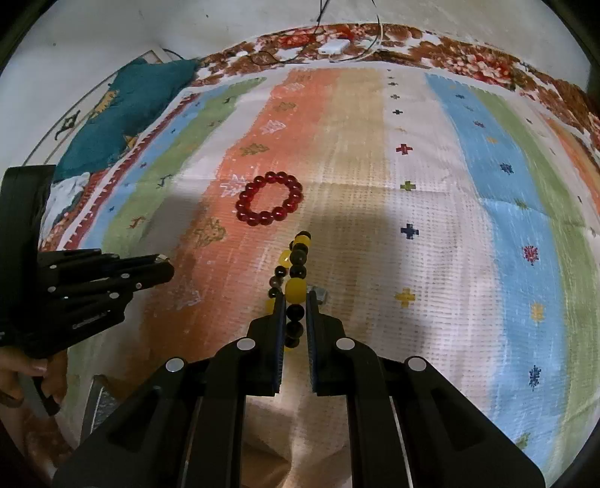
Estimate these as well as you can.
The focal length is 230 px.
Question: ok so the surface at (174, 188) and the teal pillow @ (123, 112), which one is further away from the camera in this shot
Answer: The teal pillow @ (123, 112)

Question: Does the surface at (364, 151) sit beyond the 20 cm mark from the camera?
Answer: Yes

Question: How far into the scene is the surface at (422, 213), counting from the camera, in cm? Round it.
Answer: 19 cm

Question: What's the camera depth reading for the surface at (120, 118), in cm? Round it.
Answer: 44 cm

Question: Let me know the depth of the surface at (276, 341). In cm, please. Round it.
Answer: 8 cm

